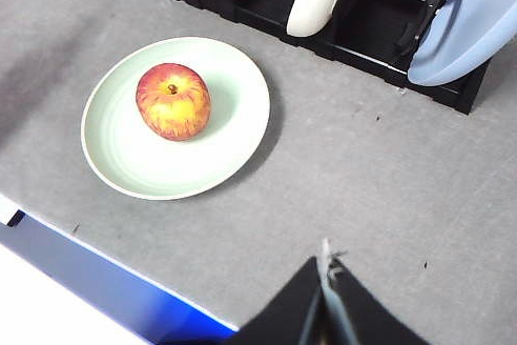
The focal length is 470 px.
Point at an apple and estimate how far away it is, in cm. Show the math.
Location: (172, 95)
Edges: (149, 126), (198, 76)
Size in pixels = sqrt((198 - 149)^2 + (126 - 76)^2) = 70 px
Actual size ≈ 6.9 cm
Depth = focal length * actual size / size in pixels = 470 * 6.9 / 70 = 46.3 cm
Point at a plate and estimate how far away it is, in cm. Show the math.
Location: (144, 165)
Edges: (85, 154), (265, 82)
Size in pixels = sqrt((265 - 85)^2 + (154 - 82)^2) = 194 px
Actual size ≈ 19.7 cm
Depth = focal length * actual size / size in pixels = 470 * 19.7 / 194 = 47.7 cm
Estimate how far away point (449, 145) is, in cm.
49.1
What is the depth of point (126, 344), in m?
0.43
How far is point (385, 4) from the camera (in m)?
0.57
